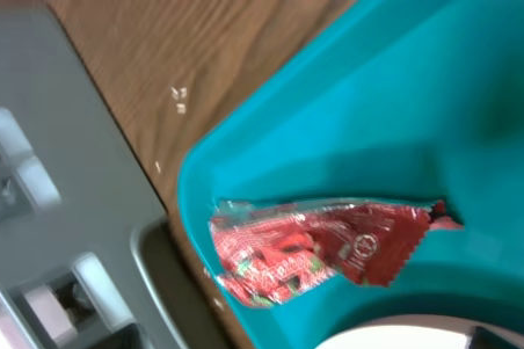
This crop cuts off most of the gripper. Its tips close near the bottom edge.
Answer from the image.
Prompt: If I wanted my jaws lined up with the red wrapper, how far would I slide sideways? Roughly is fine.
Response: 8 millimetres left

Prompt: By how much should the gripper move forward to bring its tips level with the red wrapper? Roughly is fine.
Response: approximately 71 millimetres

